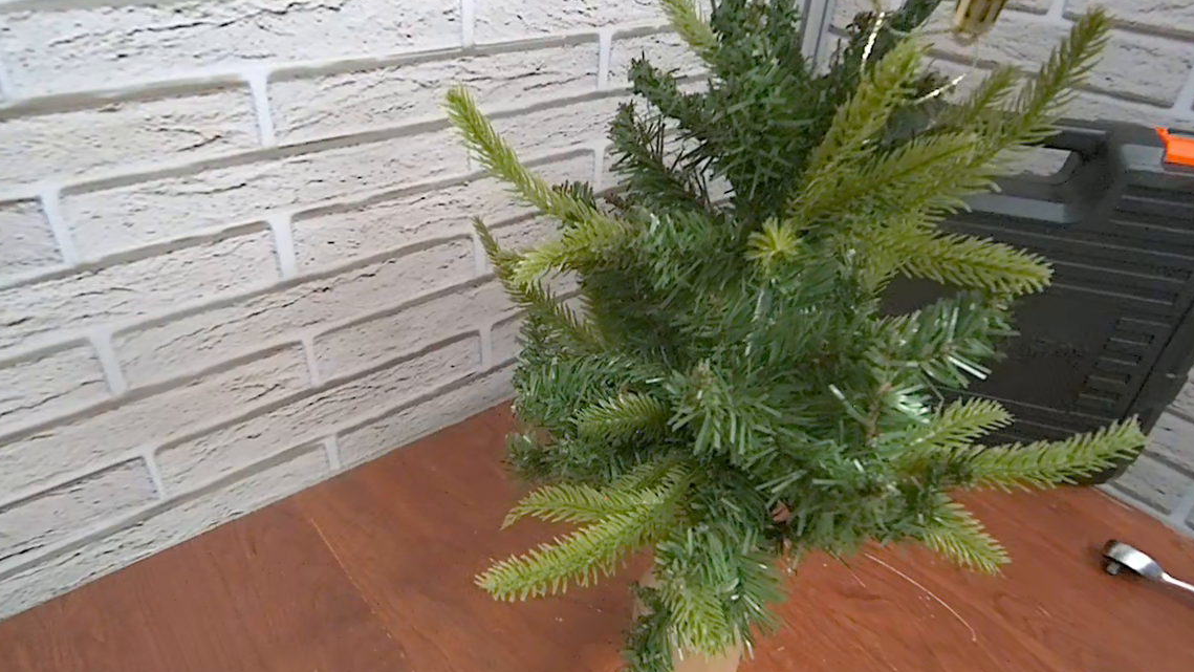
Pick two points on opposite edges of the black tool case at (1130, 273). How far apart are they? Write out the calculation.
Actual size: about 24.8 cm
Edges: (1114, 123), (1148, 426)
Size in pixels = sqrt((1148 - 1114)^2 + (426 - 123)^2) = 305 px
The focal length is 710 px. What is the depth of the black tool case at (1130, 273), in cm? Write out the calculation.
Distance = focal length * actual size / size in pixels = 710 * 24.8 / 305 = 57.7 cm
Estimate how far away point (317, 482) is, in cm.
62.9
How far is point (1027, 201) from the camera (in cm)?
55.0
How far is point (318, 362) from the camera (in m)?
0.582
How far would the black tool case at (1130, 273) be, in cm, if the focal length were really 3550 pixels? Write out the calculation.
Distance = focal length * actual size / size in pixels = 3550 * 24.8 / 305 = 288.7 cm
